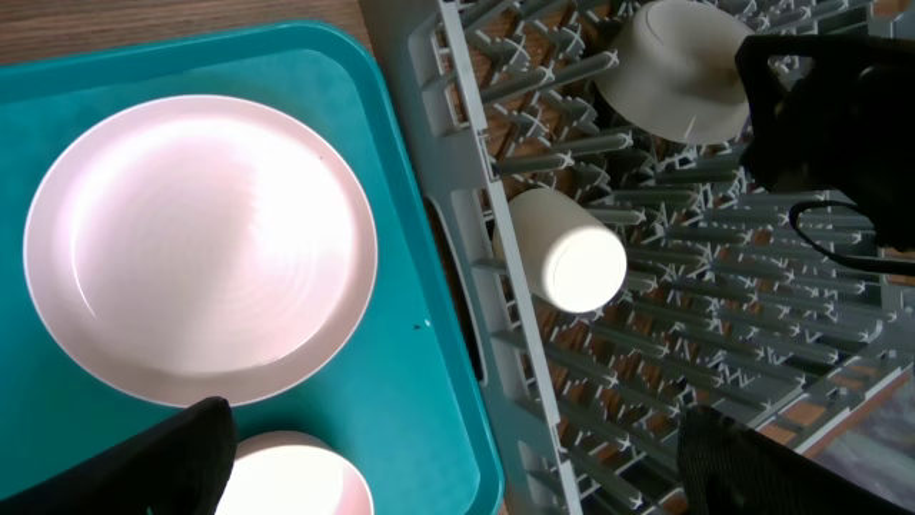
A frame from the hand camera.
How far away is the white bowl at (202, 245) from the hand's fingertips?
251 millimeters.
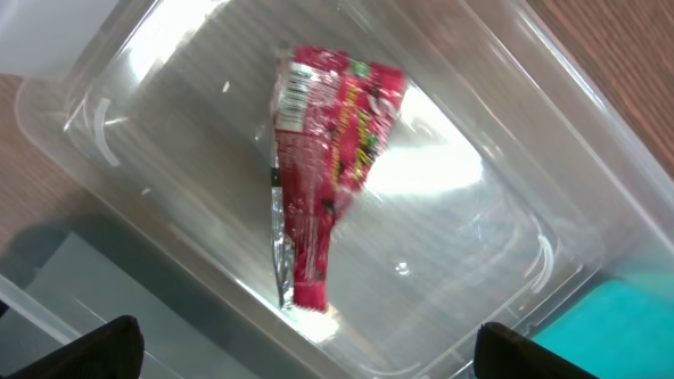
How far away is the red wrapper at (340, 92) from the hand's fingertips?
127 millimeters.
